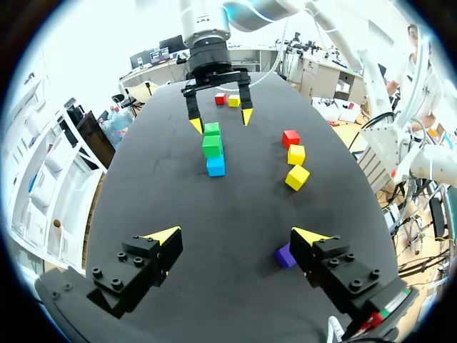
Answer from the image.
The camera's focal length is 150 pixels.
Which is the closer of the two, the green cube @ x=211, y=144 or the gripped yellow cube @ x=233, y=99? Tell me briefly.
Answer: The nearer one is the green cube.
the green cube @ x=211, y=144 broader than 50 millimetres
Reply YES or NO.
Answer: NO
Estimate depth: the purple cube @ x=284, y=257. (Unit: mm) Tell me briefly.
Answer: Depth: 170 millimetres.
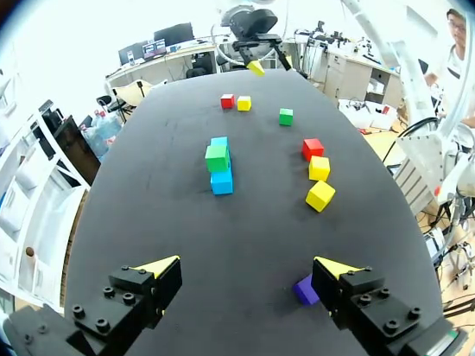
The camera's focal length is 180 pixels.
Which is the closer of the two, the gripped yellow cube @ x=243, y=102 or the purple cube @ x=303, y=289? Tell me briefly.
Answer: The nearer one is the purple cube.
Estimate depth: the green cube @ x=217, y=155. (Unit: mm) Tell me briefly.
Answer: Depth: 259 millimetres.
